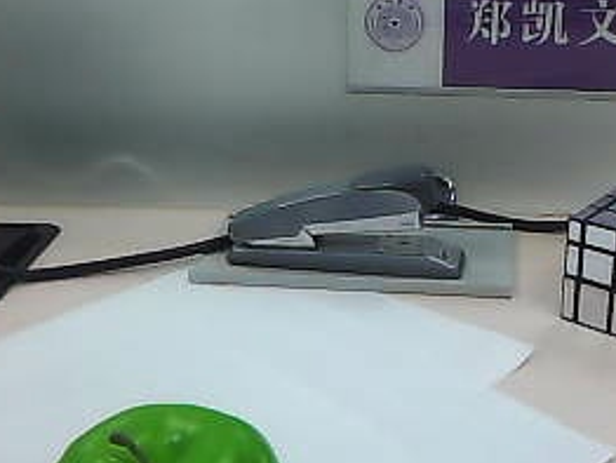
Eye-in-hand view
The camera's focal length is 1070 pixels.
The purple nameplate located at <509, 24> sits 63 centimetres from the camera.
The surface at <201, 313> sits 57 centimetres from the camera.
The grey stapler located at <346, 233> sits 61 centimetres from the camera.
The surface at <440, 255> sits 60 centimetres from the camera.
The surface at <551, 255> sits 63 centimetres from the camera.
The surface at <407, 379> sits 50 centimetres from the camera.
